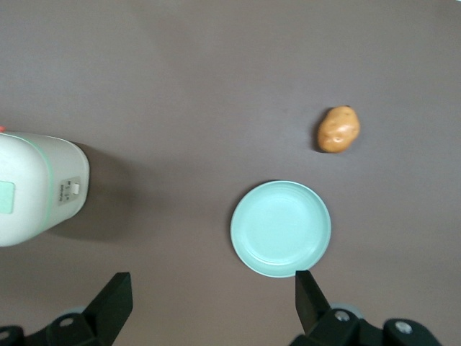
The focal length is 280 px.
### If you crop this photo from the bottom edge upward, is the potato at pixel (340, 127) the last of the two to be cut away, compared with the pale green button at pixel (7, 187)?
Yes

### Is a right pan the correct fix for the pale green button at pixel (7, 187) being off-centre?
No

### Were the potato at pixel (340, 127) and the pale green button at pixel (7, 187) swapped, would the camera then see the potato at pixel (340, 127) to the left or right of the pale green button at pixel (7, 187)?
Left

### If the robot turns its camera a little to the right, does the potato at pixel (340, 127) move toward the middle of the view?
Yes

